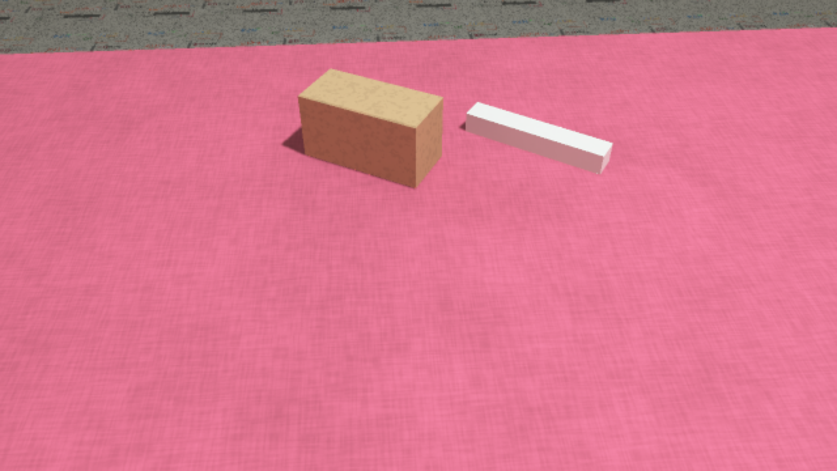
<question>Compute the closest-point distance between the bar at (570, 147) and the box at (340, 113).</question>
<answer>3.3 cm.</answer>
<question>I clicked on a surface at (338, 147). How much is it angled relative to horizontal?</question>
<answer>90 deg.</answer>
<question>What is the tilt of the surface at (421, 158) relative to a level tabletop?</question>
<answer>90 deg.</answer>
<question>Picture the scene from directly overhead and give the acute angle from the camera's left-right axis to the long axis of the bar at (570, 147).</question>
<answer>31 deg.</answer>
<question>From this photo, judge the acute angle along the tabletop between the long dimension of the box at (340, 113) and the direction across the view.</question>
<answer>26 deg.</answer>
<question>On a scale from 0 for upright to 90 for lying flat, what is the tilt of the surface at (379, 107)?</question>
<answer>90 deg.</answer>
